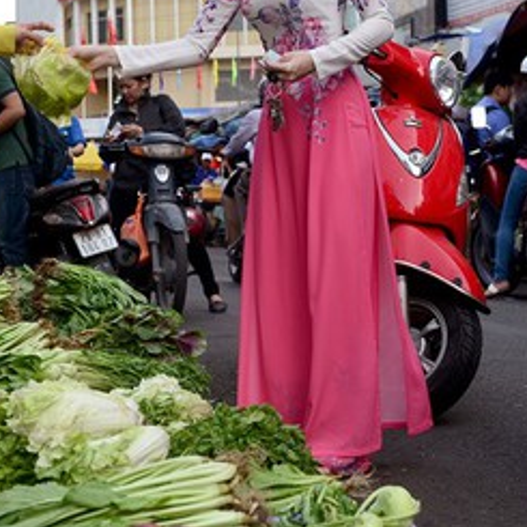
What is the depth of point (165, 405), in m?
4.566
